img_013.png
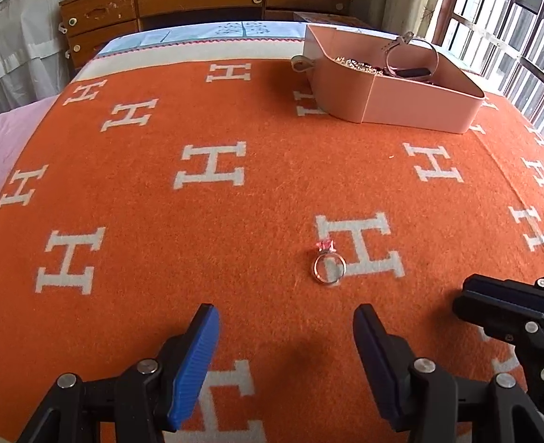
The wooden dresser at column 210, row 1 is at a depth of 87 centimetres.
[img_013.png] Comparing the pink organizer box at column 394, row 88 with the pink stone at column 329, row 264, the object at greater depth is the pink organizer box.
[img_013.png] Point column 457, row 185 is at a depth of 20 centimetres.
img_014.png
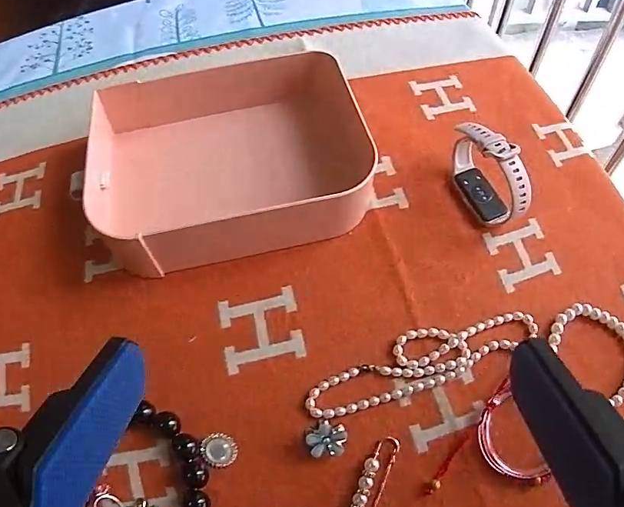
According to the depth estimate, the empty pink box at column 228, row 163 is 33 centimetres from the camera.
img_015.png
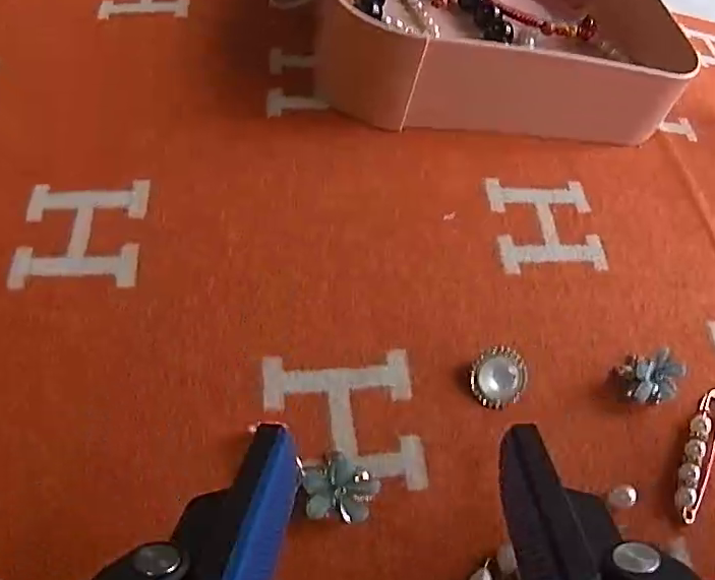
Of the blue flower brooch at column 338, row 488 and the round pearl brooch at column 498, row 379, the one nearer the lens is the blue flower brooch.
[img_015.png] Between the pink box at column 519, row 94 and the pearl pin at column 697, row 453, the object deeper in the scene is the pink box.
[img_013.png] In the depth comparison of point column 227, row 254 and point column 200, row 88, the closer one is point column 227, row 254.
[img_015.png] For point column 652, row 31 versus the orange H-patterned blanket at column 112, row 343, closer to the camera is the orange H-patterned blanket at column 112, row 343.
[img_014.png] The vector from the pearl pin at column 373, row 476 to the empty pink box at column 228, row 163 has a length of 22 centimetres.
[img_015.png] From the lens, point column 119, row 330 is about 19 centimetres away.
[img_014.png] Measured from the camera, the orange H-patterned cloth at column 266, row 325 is 27 centimetres away.
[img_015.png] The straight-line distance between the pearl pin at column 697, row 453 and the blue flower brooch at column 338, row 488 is 13 centimetres.
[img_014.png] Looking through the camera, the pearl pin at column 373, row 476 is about 23 centimetres away.
